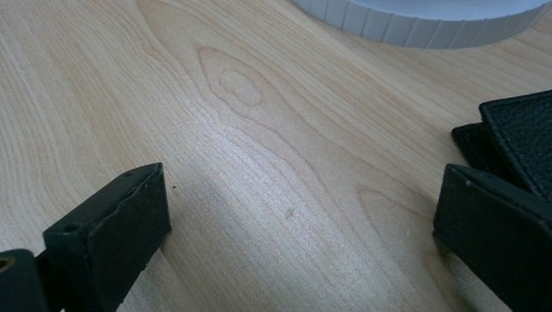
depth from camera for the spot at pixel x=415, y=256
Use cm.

Maybe 9 cm.

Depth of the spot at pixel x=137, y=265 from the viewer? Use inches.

Maybe 3 in.

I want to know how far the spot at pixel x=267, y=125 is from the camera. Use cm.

11 cm.

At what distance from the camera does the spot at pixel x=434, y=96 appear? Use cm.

The depth is 12 cm.

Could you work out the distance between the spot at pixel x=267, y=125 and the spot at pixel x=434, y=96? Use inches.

They're about 3 in apart.

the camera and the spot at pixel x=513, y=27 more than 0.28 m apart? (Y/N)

N

